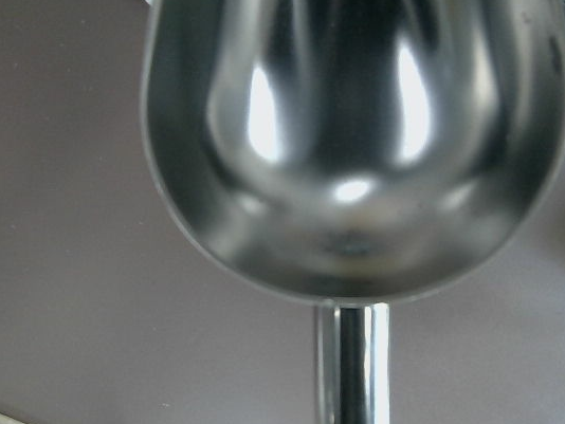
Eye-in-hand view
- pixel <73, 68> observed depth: 0.287 m
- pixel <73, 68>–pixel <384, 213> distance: 0.230 m
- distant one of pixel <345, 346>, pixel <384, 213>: Pixel <384, 213>
